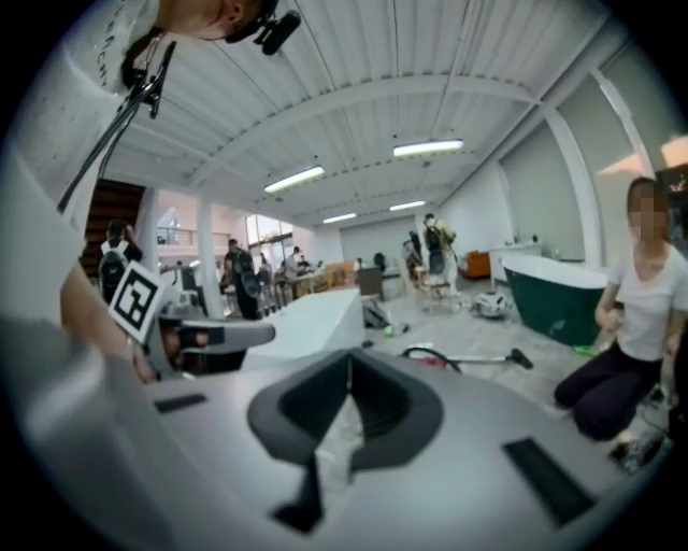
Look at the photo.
depth check: pixel (215, 177) vs the tube @ (473, 361), which is farther
Answer in a sentence. Answer "can't see it" if you can't see it. -> Pixel (215, 177) is more distant.
